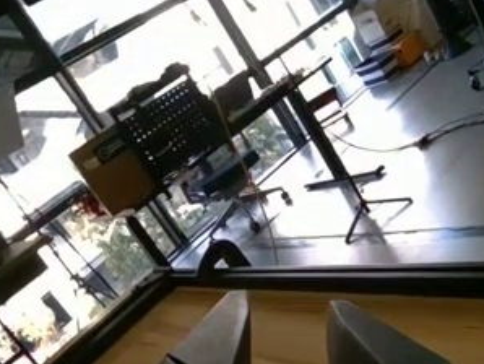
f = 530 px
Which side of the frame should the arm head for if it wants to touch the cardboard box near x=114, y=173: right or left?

left

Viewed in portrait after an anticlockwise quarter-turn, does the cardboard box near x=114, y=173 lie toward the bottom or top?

bottom

